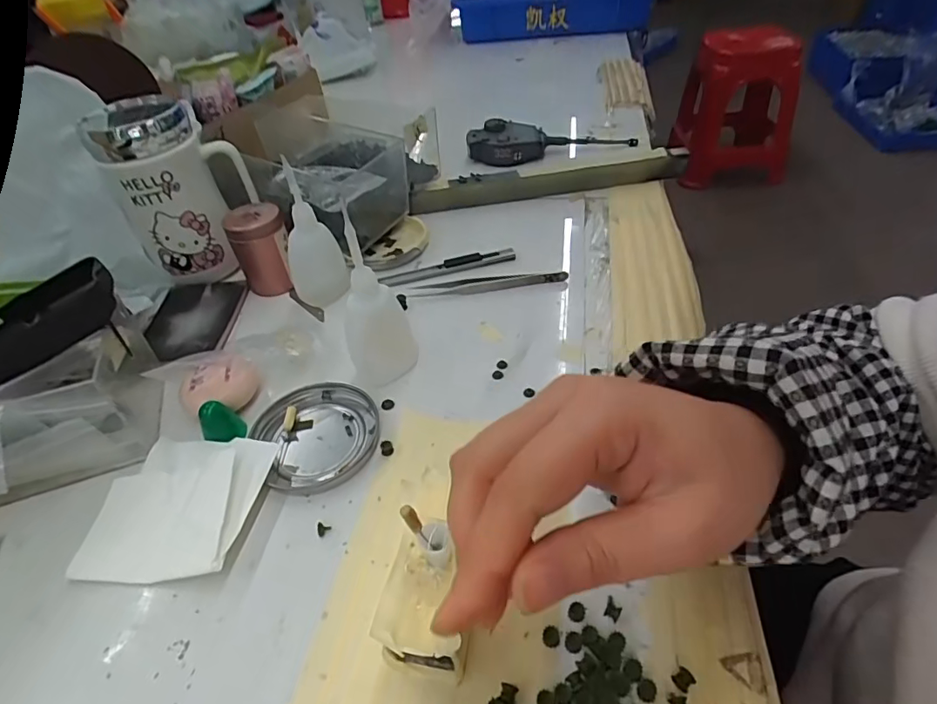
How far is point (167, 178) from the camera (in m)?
0.395
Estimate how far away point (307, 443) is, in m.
0.320
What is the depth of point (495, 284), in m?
0.419
